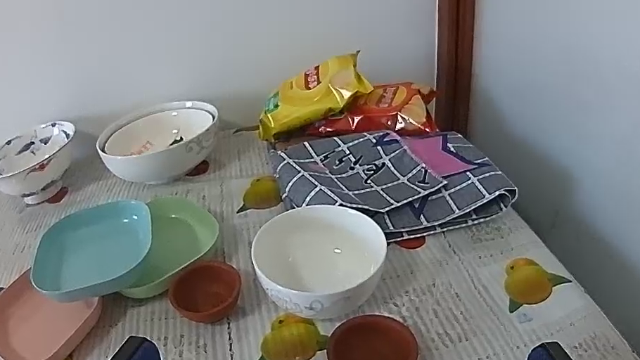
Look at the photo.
Does the plain white bowl at column 316, row 259 have a width larger than 20 cm?
Answer: No
Looking at the picture, would you say the green plate at column 183, row 230 is left or right of the pink plate at column 31, row 328?
Answer: Right
For a robot that picked up the pink plate at column 31, row 328, which way would it carry it to reach the plain white bowl at column 316, row 259, left or right in the frame?
Answer: Right
When the plain white bowl at column 316, row 259 is moved to the blue plate at column 93, row 252, does it go right or left in the photo?
Answer: Left
On the screen, to get to the blue plate at column 93, row 252, which vertical direction does the pink plate at column 31, row 328 need to take?
Answer: Up
To get to the plain white bowl at column 316, row 259, does the pink plate at column 31, row 328 need to travel up or down in the frame?
Answer: Up
vertically in the picture, does the pink plate at column 31, row 328 go down or up to reach the green plate at column 183, row 230?
Answer: Up
